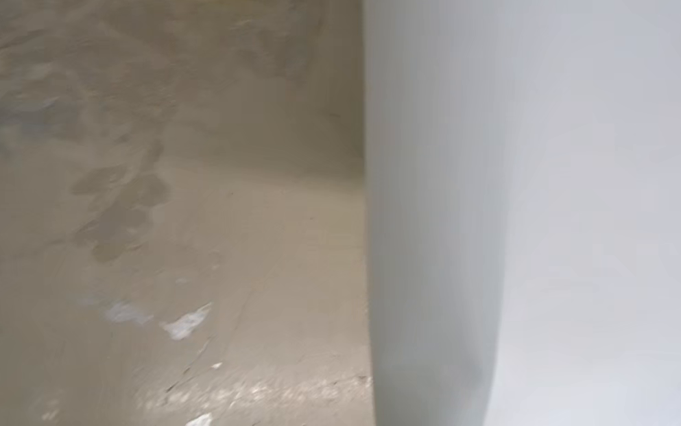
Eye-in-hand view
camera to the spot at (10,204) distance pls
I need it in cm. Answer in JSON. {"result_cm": 30.1}
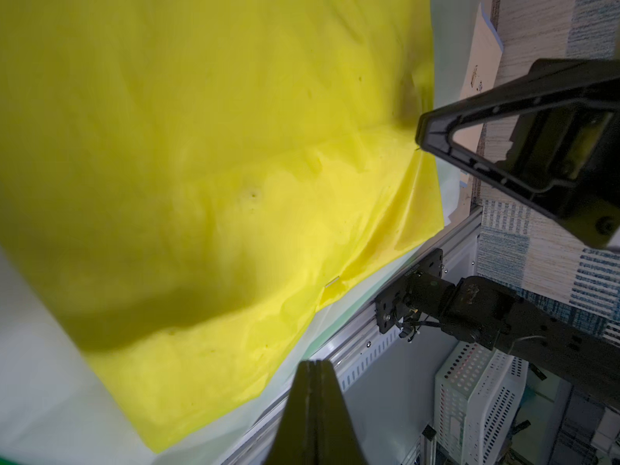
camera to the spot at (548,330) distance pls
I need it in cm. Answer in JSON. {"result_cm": 32.3}
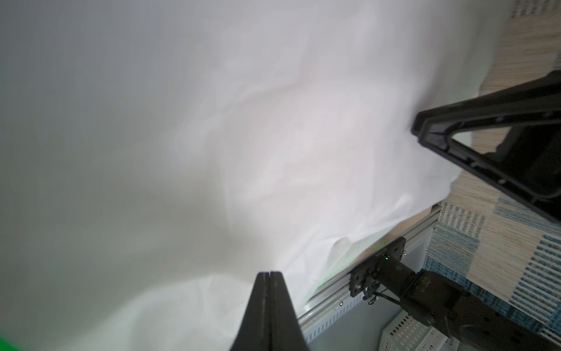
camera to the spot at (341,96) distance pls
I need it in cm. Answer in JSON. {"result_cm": 9.3}
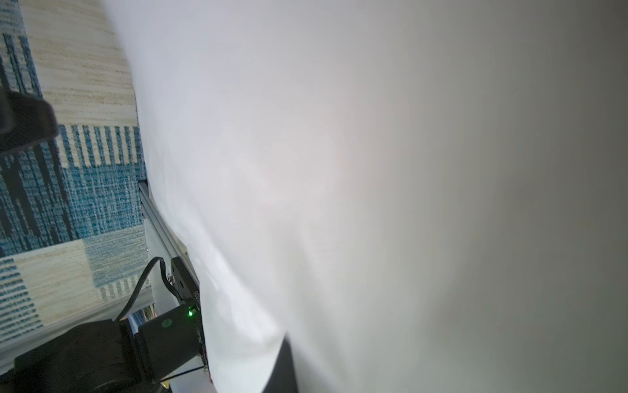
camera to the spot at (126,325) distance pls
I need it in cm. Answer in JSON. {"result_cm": 25.2}
